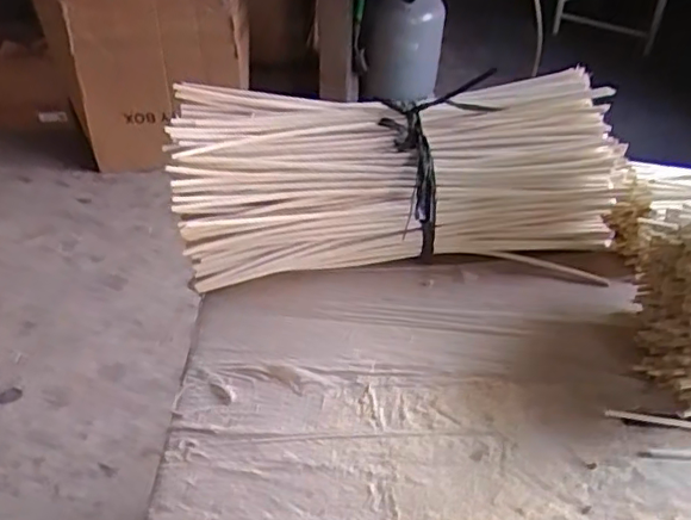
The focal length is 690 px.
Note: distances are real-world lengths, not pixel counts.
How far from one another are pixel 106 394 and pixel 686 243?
51.36 inches

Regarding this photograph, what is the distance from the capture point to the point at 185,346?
1.743 meters

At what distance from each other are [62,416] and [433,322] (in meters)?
1.058

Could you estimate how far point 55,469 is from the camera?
1.462m

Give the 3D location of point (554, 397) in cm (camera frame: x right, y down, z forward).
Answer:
(23.4, 15.4, 76.7)

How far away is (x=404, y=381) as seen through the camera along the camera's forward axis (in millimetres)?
779

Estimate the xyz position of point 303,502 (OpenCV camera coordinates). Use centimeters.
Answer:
(-4.1, 23.5, 66.5)

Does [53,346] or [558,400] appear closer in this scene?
[558,400]

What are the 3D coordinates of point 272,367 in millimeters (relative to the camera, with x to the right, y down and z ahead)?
(-84, 124, 787)

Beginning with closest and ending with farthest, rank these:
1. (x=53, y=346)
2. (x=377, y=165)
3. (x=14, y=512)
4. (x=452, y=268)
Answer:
(x=377, y=165) → (x=452, y=268) → (x=14, y=512) → (x=53, y=346)

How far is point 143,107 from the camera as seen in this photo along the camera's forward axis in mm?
2052

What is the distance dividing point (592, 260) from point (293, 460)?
52.0 centimetres

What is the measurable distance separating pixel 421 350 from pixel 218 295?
0.851 feet

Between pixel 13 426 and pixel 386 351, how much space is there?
3.615 ft

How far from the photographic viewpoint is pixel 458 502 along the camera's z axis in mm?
668

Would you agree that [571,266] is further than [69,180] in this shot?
No

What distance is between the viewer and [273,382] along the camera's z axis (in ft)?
2.538

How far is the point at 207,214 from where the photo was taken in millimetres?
797

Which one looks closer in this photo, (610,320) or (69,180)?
(610,320)

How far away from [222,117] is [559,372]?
511mm

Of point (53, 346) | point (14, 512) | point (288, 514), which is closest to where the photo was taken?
point (288, 514)

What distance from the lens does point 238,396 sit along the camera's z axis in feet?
2.495

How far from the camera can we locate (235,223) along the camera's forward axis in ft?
2.613
